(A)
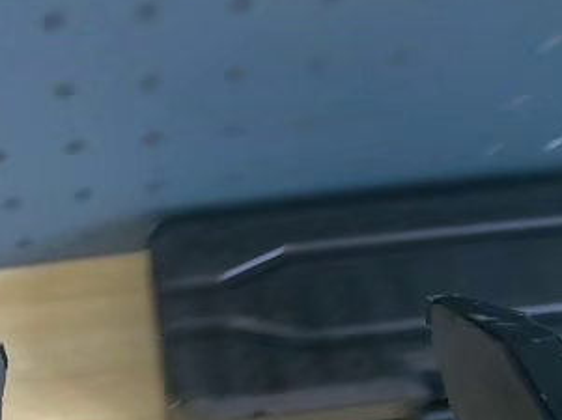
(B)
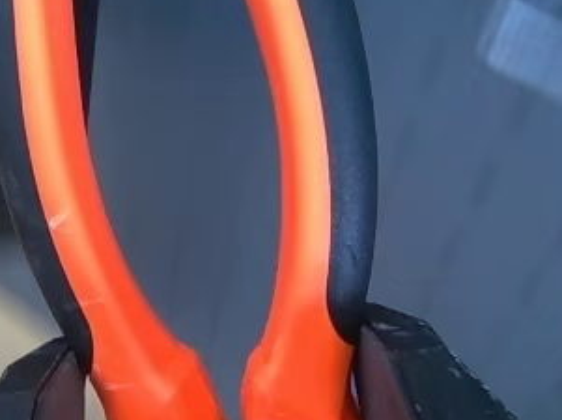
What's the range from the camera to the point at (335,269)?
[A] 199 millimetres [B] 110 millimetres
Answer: [B]
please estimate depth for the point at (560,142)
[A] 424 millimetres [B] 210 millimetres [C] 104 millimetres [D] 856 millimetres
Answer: [B]
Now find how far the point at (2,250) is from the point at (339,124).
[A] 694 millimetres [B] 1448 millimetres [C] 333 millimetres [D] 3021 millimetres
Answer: [C]
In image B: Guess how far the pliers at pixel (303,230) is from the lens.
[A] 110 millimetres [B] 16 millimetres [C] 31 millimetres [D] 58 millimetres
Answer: [A]
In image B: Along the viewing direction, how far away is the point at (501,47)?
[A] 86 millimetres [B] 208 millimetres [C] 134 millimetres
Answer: [B]
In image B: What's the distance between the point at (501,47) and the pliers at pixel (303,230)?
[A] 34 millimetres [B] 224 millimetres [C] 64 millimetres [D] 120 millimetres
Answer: [D]
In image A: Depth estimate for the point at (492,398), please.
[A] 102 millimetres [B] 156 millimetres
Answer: [A]
